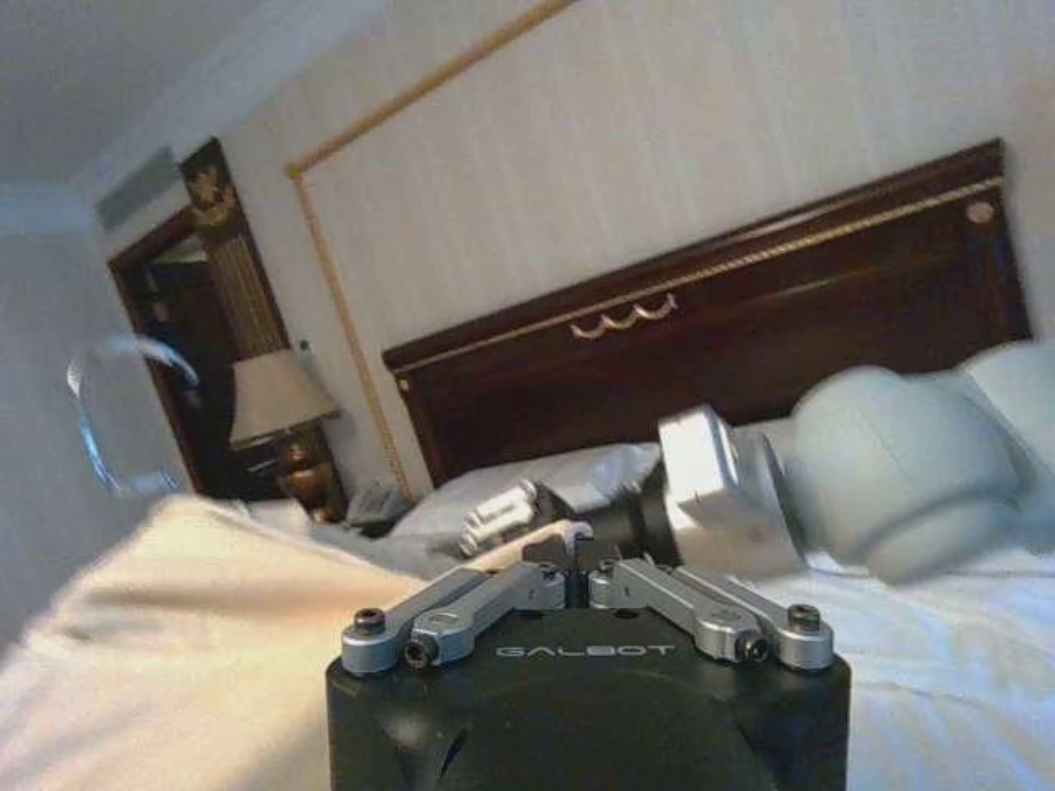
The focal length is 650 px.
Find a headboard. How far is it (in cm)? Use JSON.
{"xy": [892, 272], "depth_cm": 158.6}
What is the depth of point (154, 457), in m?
3.431
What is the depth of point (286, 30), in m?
2.392
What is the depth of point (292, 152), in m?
2.539
